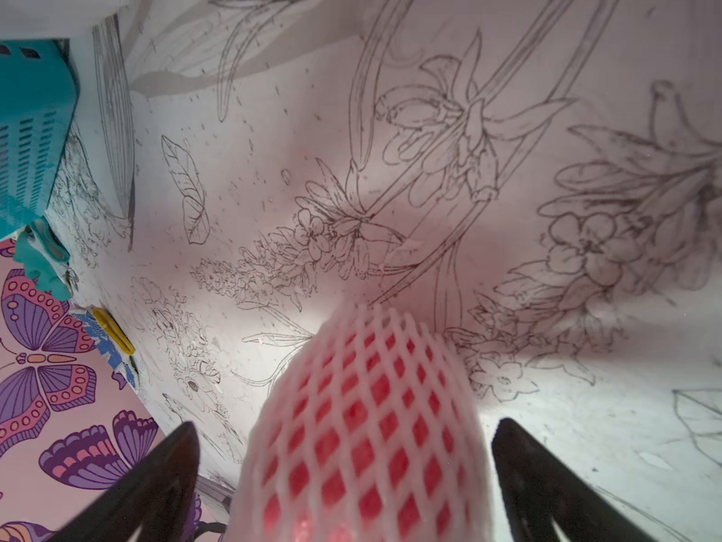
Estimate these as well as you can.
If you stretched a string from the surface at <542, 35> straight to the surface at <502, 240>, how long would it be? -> The distance of the surface at <542, 35> from the surface at <502, 240> is about 50 mm.
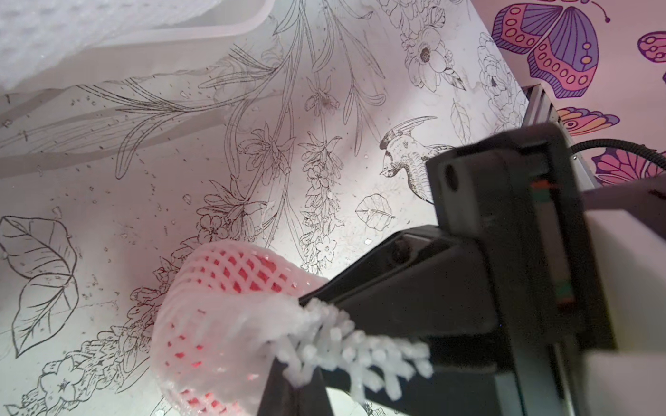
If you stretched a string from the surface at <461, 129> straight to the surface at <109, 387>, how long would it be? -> The distance of the surface at <461, 129> from the surface at <109, 387> is about 420 mm.
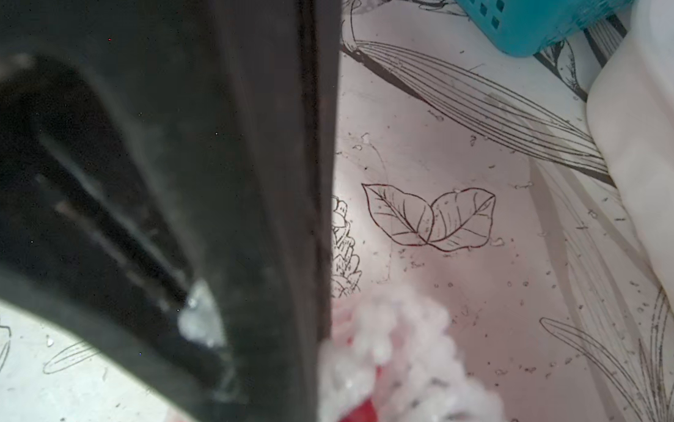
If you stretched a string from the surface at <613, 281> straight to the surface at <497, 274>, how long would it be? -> The distance of the surface at <613, 281> from the surface at <497, 274> is about 54 mm.
